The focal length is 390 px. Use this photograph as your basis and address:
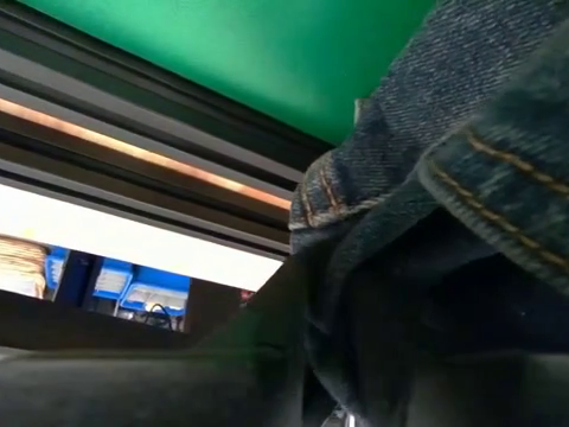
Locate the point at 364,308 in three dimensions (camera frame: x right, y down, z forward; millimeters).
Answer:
(18, 21, 85)

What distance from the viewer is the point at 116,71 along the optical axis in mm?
123

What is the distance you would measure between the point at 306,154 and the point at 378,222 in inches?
3.02

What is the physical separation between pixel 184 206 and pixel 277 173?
55 mm

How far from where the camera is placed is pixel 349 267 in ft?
0.296

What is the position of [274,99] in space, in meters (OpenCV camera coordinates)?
(-0.004, -0.041, 0.140)

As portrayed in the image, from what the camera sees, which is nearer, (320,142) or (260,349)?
(260,349)

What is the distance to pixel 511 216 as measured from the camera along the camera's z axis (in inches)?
2.42

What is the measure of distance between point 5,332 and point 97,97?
290 mm

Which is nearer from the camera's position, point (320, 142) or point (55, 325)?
point (320, 142)

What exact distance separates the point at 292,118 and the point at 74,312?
0.334 meters

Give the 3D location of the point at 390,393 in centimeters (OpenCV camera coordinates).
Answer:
(2.1, 3.5, 7.5)

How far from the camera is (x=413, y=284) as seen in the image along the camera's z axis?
91 millimetres

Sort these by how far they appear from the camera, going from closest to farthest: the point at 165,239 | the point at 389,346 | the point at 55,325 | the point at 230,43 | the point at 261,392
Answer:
the point at 261,392 < the point at 389,346 < the point at 230,43 < the point at 165,239 < the point at 55,325

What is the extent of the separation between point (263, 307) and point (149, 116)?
0.282 feet

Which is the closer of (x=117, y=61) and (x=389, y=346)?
(x=389, y=346)

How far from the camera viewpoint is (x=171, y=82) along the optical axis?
0.430ft

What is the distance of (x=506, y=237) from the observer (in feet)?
0.202

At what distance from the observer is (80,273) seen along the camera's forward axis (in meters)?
0.677

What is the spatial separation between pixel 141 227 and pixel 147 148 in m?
0.091

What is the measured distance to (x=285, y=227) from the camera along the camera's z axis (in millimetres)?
206

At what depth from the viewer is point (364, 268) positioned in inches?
3.61

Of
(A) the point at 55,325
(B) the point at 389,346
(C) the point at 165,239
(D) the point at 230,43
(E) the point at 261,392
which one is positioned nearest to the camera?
(E) the point at 261,392
